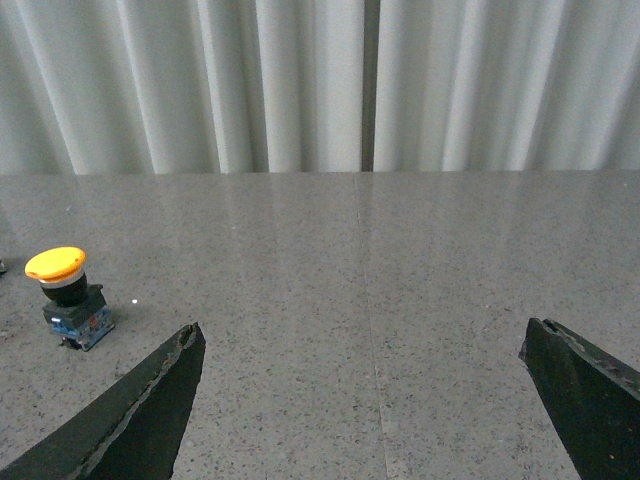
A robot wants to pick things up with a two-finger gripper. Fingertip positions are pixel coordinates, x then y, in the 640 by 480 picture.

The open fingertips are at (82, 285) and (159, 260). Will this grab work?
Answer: No

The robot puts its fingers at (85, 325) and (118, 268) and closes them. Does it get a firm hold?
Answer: No

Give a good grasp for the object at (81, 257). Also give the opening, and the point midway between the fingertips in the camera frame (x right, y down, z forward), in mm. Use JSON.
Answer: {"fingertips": [[22, 308], [110, 278]], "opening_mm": 60, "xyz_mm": [-193, 37, 303]}

